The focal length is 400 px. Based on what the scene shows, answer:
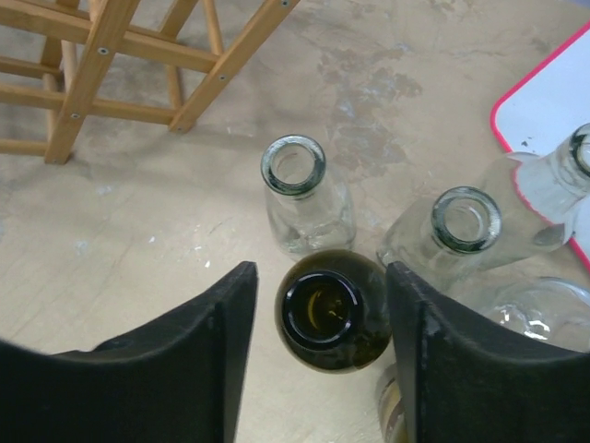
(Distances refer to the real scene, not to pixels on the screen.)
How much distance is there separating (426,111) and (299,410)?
1.147 ft

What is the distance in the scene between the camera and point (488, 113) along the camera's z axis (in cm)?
43.6

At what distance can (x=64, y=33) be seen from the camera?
0.317m

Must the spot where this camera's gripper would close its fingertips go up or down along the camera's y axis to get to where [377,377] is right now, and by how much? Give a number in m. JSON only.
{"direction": "down", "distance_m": 0.139}

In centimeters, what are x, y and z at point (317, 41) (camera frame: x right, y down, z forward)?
(2.8, -21.8, 48.6)

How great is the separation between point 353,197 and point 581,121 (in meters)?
0.226

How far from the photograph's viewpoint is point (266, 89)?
48.1cm

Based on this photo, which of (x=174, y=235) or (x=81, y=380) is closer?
(x=81, y=380)

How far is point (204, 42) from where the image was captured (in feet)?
1.652

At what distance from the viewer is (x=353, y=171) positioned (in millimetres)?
443

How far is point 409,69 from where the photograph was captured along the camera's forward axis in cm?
46.1

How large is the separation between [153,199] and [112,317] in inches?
5.38

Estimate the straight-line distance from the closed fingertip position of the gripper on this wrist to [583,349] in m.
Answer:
0.150

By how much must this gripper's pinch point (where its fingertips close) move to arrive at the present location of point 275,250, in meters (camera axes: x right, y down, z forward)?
(-0.030, 0.014, 0.286)

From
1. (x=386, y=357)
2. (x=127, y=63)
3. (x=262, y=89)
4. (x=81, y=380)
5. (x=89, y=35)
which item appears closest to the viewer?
(x=81, y=380)

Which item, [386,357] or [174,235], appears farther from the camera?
[174,235]

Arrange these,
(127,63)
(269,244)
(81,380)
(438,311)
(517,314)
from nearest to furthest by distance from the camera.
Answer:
(81,380) < (438,311) < (517,314) < (269,244) < (127,63)

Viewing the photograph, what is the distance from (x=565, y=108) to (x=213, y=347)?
39.7cm

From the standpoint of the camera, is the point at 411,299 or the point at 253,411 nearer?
the point at 411,299

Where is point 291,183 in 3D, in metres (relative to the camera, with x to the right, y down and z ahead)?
(-0.001, -0.017, 0.179)

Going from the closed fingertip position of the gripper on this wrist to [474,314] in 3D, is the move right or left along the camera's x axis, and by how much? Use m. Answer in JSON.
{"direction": "right", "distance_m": 0.031}

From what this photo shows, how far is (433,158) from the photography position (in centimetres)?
43.3

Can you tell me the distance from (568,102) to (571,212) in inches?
8.04

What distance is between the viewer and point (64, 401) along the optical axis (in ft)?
0.150

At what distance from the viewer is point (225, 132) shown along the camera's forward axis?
47.6 cm

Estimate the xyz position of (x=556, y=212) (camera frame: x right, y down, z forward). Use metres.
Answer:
(0.139, -0.005, 0.202)

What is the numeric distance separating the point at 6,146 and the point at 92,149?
0.081 metres
